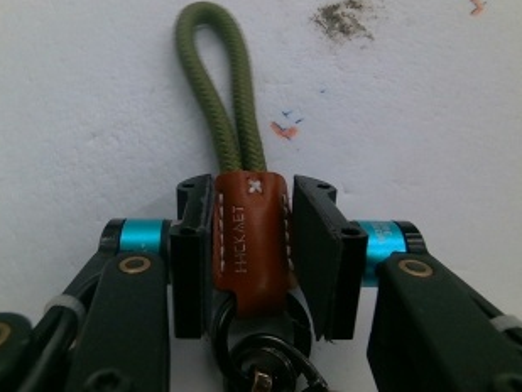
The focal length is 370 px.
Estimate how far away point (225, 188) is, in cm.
9.4
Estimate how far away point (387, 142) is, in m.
0.124
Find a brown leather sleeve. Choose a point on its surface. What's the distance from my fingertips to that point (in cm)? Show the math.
Where the fingertips would meet: at (249, 213), depth ≈ 11.4 cm
Brown leather sleeve: at (250, 210), depth ≈ 9.1 cm
Forward = object depth − fingertip depth = 9.1 − 11.4 = -2.3 cm
Right of the fingertips ≈ -0.1 cm
Down from the fingertips ≈ -0.2 cm
Straight-line distance = √(forward² + right² + down²) = √((-2.3)² + (-0.1)² + (-0.2)²) = 2.3 cm
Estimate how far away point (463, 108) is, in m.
0.130
